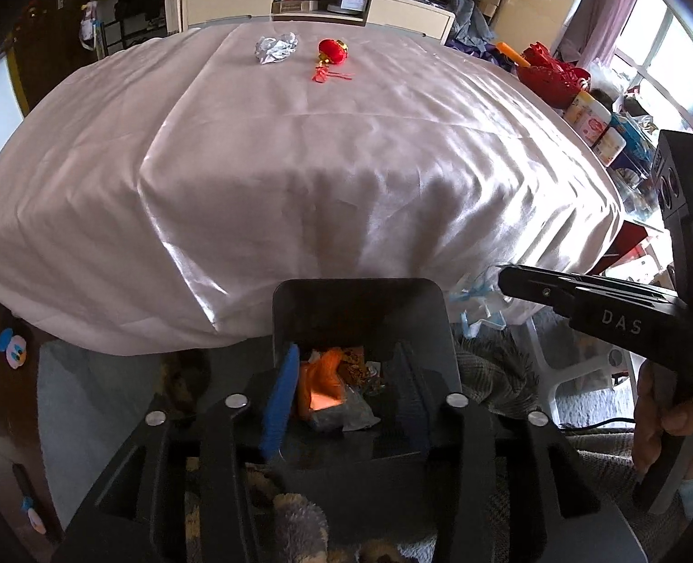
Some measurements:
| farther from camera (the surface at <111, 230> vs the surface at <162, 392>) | The surface at <162, 392> |
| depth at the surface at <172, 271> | 204mm |
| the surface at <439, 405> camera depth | 73mm |
